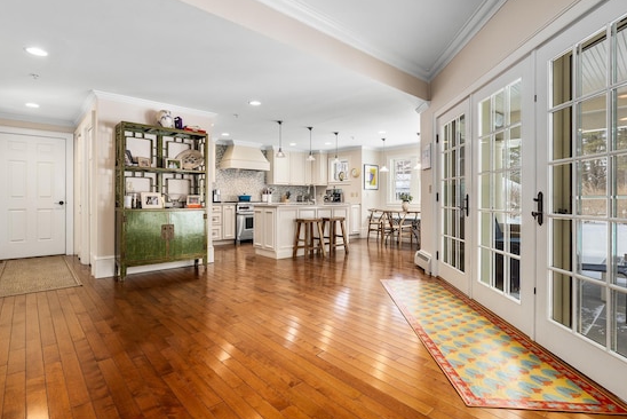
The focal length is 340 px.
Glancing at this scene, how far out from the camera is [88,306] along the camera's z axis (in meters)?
3.03

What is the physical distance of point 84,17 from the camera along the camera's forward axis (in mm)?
2648

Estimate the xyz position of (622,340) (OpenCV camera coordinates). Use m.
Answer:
(1.53, 0.65, 1.74)

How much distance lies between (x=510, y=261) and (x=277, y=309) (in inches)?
76.5

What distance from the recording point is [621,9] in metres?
1.75

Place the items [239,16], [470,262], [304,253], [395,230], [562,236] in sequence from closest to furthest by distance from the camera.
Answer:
[562,236]
[239,16]
[470,262]
[304,253]
[395,230]

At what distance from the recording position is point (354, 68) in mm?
3593

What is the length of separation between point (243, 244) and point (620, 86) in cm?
691

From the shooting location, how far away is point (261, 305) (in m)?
3.11

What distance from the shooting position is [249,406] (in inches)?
60.5

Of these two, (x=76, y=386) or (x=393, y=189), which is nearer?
(x=76, y=386)

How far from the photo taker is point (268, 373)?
1848 mm

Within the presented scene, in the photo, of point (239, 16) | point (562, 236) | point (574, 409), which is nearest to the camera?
point (574, 409)

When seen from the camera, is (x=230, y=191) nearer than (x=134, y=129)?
No

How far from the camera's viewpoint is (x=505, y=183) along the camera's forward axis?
9.26 ft

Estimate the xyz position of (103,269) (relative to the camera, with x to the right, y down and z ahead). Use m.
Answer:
(-2.75, 0.79, 4.28)

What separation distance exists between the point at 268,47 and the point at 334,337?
2.54 metres

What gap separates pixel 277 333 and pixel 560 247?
193cm

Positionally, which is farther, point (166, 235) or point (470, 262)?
point (166, 235)

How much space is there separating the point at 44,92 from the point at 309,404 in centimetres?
505

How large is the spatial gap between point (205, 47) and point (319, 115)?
9.22 ft

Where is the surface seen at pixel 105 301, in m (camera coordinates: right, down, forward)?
(-2.03, 0.90, 3.20)

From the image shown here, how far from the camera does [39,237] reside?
18.1 feet
